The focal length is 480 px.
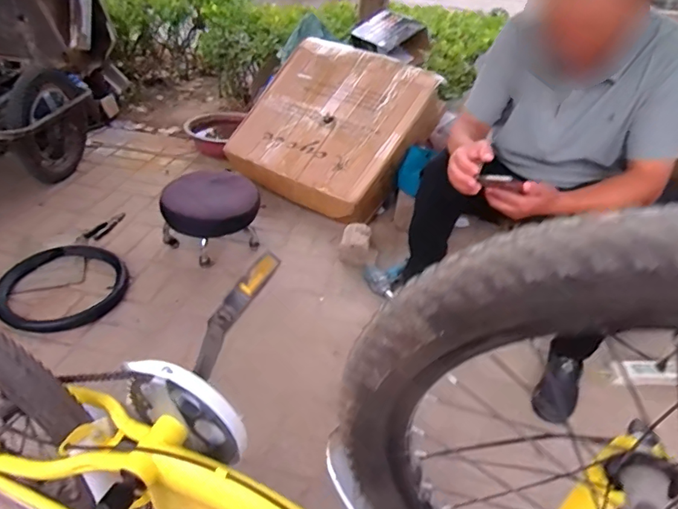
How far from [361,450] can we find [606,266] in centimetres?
22.1

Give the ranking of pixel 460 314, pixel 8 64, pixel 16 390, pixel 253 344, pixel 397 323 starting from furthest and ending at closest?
pixel 8 64, pixel 253 344, pixel 16 390, pixel 397 323, pixel 460 314

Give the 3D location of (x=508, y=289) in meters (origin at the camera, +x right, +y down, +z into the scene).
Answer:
(0.080, 0.017, 0.230)

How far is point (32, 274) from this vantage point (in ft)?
4.727

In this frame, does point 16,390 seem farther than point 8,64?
No

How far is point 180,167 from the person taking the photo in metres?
2.107

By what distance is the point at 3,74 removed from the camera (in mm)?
2047

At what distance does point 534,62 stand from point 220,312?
93.4cm

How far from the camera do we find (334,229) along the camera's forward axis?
1760 millimetres

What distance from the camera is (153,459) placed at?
1.628ft

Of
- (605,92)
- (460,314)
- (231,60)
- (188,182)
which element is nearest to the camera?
(460,314)

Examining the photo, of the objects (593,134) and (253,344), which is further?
(253,344)

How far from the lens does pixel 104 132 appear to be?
7.973 ft

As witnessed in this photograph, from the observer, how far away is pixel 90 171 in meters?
2.017

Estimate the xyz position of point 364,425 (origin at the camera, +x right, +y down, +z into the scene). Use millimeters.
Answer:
(17, 118, 332)

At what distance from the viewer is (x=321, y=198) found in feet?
5.815

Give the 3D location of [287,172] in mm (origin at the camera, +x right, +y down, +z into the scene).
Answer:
(-202, -315, 1841)

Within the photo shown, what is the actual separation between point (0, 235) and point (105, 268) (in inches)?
22.04

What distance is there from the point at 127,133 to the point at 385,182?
1506mm

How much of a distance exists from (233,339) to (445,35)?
198.0 cm

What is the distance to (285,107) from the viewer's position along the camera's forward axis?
6.546 ft

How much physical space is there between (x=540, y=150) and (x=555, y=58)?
0.688ft
